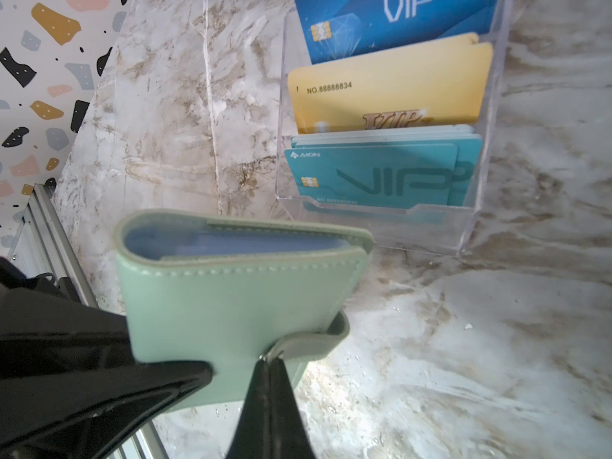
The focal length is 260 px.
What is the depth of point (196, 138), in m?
0.269
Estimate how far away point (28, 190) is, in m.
0.472
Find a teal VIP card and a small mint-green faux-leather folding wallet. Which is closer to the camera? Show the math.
Teal VIP card: pixel (401, 176), depth ≈ 13.3 cm
Small mint-green faux-leather folding wallet: pixel (230, 285), depth ≈ 7.0 cm
Comparison: 7.0 < 13.3
Answer: small mint-green faux-leather folding wallet
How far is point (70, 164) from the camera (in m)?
0.413
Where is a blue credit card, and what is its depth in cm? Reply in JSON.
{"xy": [348, 27], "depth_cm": 13.8}
